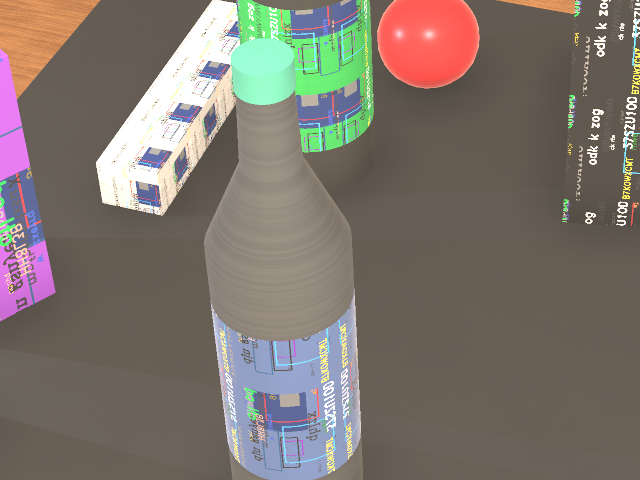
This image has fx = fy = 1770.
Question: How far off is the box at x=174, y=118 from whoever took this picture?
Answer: 123.3 cm

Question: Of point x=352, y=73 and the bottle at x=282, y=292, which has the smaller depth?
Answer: The bottle at x=282, y=292

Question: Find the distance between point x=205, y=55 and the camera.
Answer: 128.8 cm

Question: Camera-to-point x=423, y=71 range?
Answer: 127.1 cm

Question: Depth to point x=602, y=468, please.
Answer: 102.6 cm

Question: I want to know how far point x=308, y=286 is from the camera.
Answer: 88.4 cm

